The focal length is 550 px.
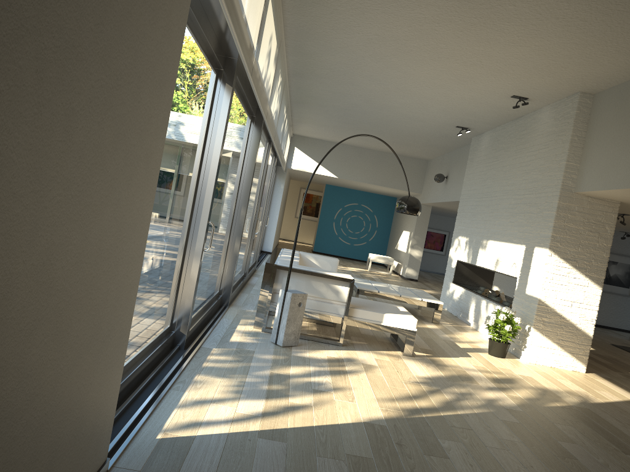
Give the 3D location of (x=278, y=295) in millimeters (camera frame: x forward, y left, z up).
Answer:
(5199, 349, -639)

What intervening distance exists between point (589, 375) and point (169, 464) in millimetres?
5228

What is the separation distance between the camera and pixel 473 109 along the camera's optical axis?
7.65 metres

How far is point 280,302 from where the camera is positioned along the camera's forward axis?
4745 millimetres

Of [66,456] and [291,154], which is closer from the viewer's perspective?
[66,456]

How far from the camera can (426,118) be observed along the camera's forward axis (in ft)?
29.0

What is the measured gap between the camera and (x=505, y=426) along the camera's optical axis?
370 centimetres

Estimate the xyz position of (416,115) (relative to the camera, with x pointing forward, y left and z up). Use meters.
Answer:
(8.79, -1.63, 1.82)

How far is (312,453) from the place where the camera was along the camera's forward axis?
8.90 ft

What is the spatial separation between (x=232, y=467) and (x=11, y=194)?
1.76 meters

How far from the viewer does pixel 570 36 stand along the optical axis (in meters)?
4.59

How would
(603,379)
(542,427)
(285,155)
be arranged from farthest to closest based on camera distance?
(285,155) → (603,379) → (542,427)

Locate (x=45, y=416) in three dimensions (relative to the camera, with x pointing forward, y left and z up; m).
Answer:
(1.48, 0.73, -0.51)

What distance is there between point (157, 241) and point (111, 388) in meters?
1.30

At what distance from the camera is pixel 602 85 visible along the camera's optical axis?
18.5 feet

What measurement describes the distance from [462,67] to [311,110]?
4.41 meters

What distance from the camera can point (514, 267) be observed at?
6826 millimetres

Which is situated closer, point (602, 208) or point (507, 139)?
point (602, 208)

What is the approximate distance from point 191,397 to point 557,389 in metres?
3.58

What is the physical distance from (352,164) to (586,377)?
8652 millimetres

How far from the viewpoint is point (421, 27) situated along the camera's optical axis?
5.01 metres

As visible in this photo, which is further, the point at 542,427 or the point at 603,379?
the point at 603,379

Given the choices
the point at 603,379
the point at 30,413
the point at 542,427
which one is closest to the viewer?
the point at 30,413
